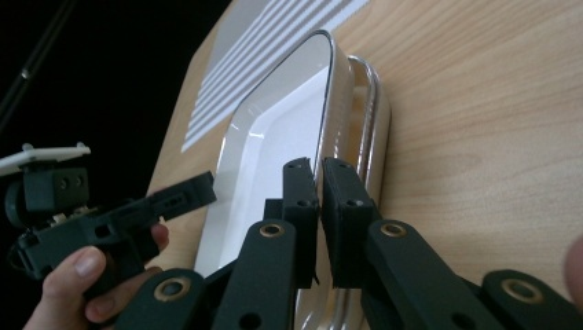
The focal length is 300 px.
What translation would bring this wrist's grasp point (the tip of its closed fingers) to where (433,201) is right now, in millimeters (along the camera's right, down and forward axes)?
(49, 8, 8)

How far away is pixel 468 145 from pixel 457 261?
0.045 meters

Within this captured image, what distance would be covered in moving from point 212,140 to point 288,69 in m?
0.219

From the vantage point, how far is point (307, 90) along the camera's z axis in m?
0.202

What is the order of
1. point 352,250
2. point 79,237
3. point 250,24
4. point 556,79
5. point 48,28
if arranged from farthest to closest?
point 48,28 > point 250,24 > point 79,237 > point 556,79 > point 352,250

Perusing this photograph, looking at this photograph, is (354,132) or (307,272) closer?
(307,272)

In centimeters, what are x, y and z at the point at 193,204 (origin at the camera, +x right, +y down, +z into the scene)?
(-7.1, 2.9, 21.7)

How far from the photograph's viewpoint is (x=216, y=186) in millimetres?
243

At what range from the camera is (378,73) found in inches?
6.79

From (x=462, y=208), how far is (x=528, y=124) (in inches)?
1.41

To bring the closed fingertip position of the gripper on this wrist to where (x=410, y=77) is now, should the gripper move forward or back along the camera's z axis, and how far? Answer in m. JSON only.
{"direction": "forward", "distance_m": 0.040}

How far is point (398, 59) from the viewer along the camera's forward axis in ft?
0.537

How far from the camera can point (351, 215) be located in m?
0.072

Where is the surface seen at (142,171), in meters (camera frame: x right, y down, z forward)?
(-0.557, 0.024, 1.116)

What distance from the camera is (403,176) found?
134mm

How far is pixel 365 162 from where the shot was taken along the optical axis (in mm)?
121

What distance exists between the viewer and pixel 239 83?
37.5cm

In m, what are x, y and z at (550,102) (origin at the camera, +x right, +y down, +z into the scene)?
(0.086, -0.021, 0.099)

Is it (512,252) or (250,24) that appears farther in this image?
(250,24)

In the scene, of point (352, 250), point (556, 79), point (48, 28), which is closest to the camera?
point (352, 250)

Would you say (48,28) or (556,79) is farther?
(48,28)

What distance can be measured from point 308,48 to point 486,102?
0.098 metres

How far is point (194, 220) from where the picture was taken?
0.351m

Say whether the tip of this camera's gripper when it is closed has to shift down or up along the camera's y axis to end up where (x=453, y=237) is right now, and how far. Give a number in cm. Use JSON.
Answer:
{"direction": "down", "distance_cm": 2.0}

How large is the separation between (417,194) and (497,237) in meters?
0.034

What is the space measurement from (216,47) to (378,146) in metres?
0.525

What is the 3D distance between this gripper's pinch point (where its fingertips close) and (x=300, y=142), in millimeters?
86
